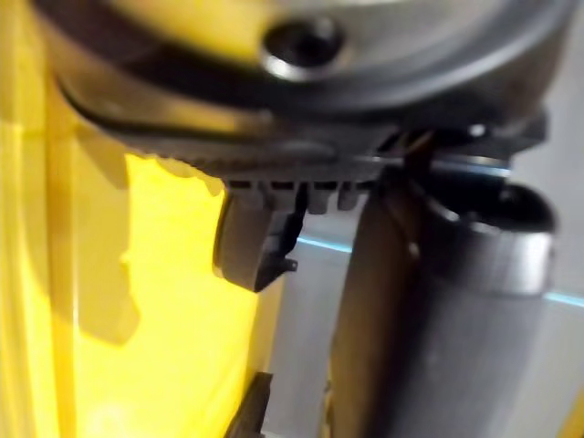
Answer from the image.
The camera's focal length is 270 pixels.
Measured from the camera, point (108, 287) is 12.7 centimeters away.
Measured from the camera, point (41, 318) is 10.5 centimeters away.
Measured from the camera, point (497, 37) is 3.9 centimeters away.
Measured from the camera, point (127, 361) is 15.3 centimeters away.
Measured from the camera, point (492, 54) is 4.1 centimeters away.
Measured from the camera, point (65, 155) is 9.7 centimeters away.
